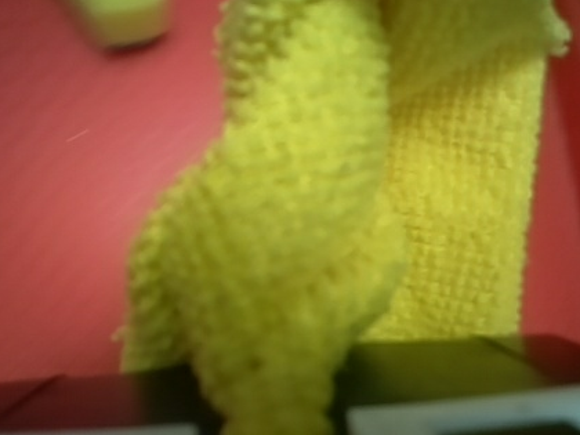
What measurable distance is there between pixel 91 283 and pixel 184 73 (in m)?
0.09

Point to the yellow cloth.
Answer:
(323, 250)

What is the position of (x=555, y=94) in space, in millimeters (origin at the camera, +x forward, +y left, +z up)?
(201, -118, 55)

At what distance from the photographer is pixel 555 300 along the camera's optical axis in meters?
0.20

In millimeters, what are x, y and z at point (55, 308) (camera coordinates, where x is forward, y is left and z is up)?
(163, 87, -34)

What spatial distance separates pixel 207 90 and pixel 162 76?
1.9 centimetres

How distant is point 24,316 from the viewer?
0.16 m

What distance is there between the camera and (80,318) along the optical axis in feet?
0.54

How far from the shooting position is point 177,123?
0.18m

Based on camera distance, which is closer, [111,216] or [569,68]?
[111,216]

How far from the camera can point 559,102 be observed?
0.659 feet

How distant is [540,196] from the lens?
0.20m

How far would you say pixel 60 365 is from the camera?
0.16 m

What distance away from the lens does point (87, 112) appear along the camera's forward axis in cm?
17.2

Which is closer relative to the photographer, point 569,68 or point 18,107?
point 18,107

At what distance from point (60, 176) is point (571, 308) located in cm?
22.1

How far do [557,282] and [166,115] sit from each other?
18.0cm
